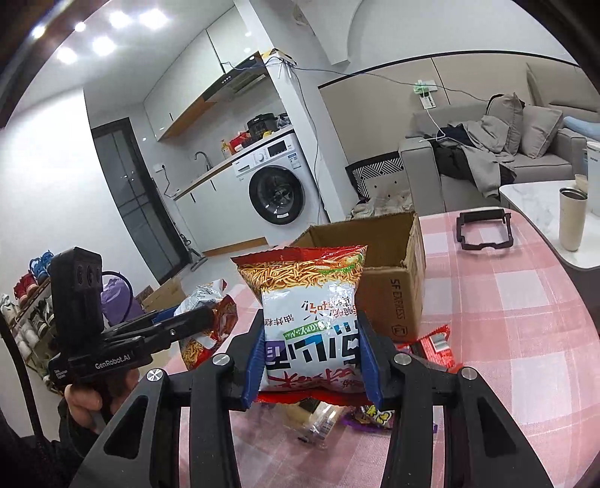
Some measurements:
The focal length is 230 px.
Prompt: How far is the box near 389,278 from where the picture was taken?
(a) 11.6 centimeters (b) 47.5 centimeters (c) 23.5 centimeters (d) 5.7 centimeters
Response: c

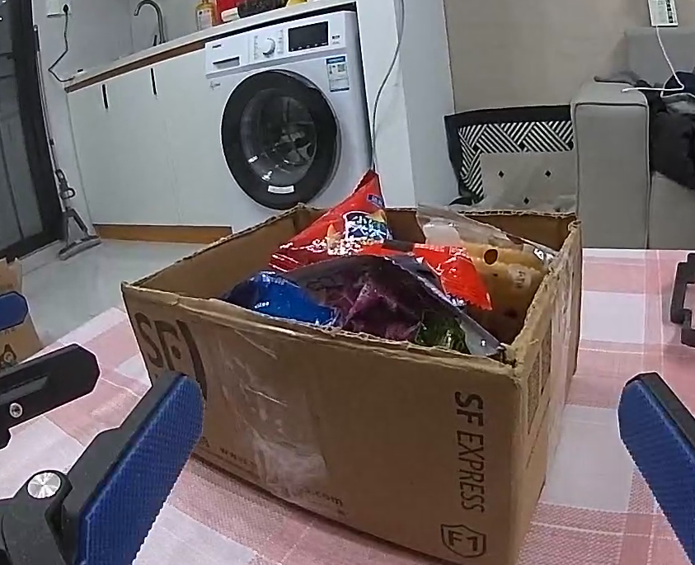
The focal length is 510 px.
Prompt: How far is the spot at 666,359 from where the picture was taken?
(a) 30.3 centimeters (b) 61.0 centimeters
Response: a

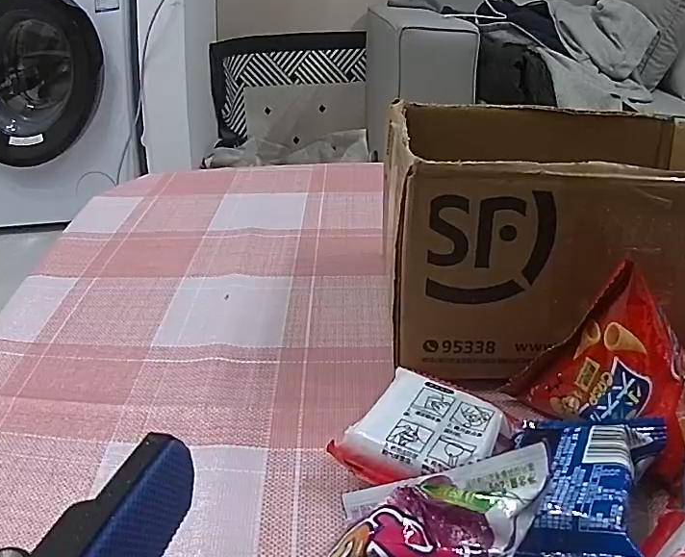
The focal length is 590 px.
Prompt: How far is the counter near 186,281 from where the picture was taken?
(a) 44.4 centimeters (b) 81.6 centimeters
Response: a

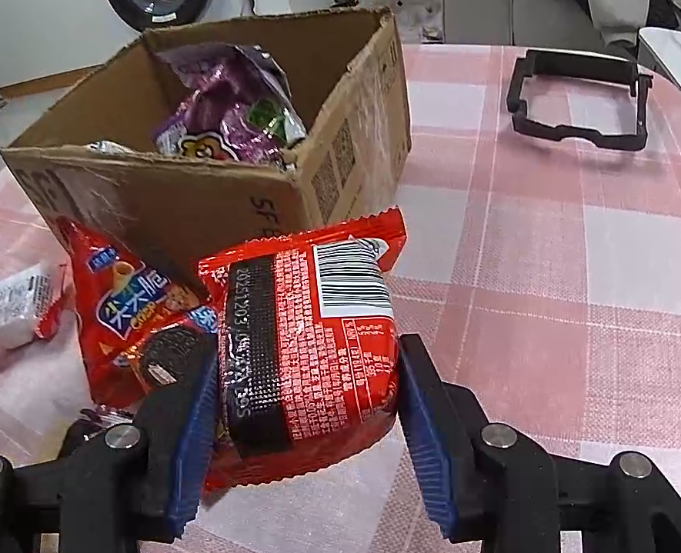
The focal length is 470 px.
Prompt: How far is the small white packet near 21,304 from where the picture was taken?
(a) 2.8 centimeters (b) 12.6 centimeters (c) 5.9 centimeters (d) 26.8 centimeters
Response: d

